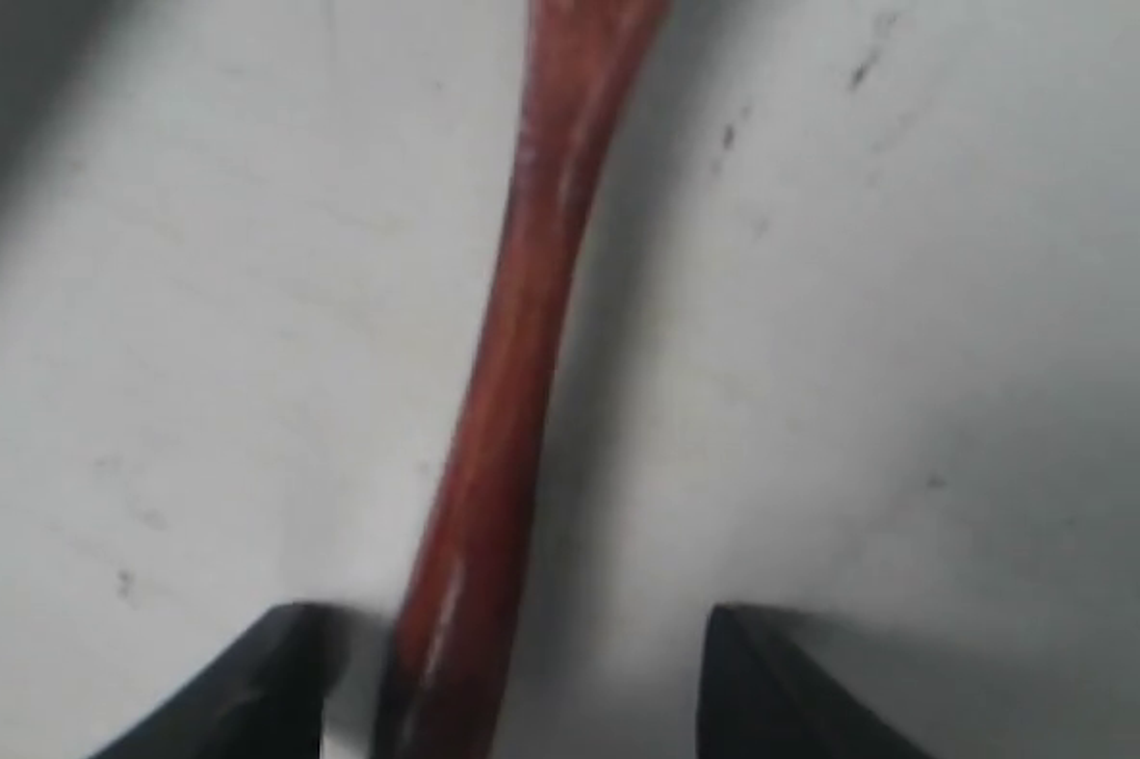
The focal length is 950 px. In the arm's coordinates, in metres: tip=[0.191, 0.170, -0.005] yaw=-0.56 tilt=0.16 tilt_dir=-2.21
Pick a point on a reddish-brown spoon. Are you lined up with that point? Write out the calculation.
Reddish-brown spoon: at (449, 659)
Going straight down, the gripper lands at: (517, 675)
Error right in the picture ≈ -0.008 m
Error up in the picture ≈ 0.009 m
Picture right, in the arm's axes = (cos(yaw), sin(yaw)) = (cos(-0.56), sin(-0.56)) = (0.847, -0.531)
Picture up, in the arm's axes = (-sin(yaw), cos(yaw)) = (0.531, 0.847)
Move = error right × picture right + error up × picture up = -0.008 × (0.847, -0.531) + 0.009 × (0.531, 0.847) = (-0.002, 0.012) m
Goal = tip + move = (0.191, 0.170) + (-0.002, 0.012) = (0.189, 0.182) m
Distance to move = √((-0.002)² + 0.012²) = 0.012 m
Lined up (within 0.02 m)? 0.012 < 0.02, so yes
